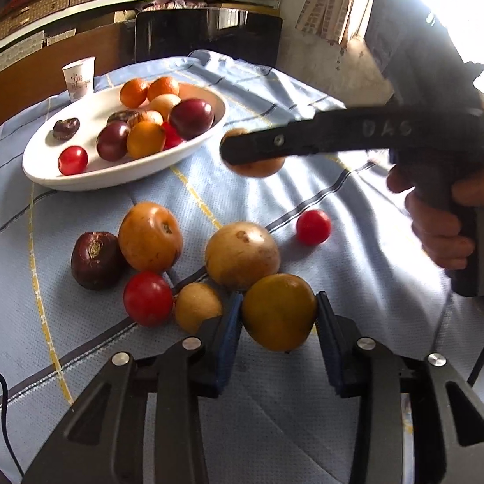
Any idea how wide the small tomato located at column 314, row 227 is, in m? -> Somewhere near 0.027 meters.
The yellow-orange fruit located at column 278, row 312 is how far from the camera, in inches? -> Around 3.9 inches.
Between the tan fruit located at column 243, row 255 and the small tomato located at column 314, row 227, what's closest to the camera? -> The nearer one is the tan fruit.
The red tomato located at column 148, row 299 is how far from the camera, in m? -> Approximately 0.109 meters.
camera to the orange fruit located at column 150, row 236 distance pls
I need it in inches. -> 4.8 inches, roughly.
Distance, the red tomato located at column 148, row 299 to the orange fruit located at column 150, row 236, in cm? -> approx 3.5 centimeters
